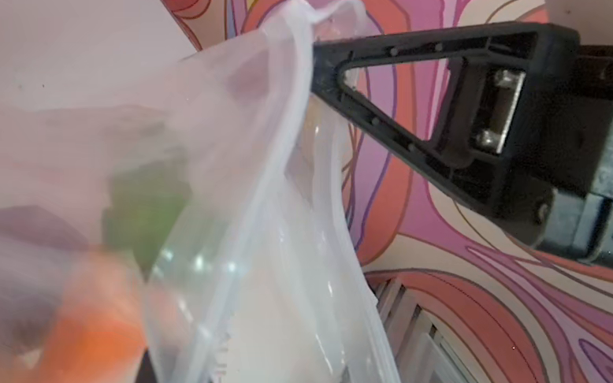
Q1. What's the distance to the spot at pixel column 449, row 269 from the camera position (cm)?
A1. Looks like 76.5 centimetres.

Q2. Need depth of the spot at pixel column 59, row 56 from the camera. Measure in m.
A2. Roughly 0.521 metres.

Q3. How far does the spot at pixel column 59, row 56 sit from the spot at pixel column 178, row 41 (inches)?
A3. Best guess: 7.5 inches.

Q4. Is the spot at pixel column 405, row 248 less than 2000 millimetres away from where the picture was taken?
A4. Yes.

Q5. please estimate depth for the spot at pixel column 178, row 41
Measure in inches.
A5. It's 26.6 inches away.

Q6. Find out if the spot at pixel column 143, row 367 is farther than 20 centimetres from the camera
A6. No.

